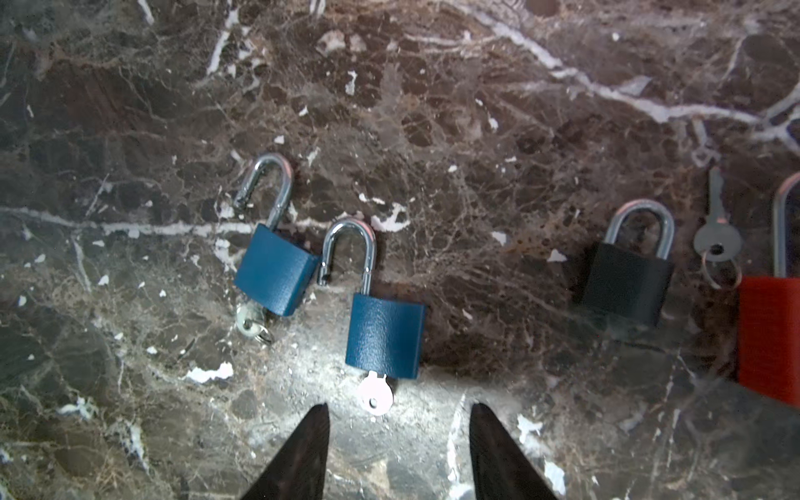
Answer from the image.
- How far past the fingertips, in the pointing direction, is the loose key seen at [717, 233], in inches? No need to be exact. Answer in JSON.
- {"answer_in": 2}
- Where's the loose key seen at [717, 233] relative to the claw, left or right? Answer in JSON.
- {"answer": "right"}
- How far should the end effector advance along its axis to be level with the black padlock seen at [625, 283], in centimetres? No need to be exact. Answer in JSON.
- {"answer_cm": 4}
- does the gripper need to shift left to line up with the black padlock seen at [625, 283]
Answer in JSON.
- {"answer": false}
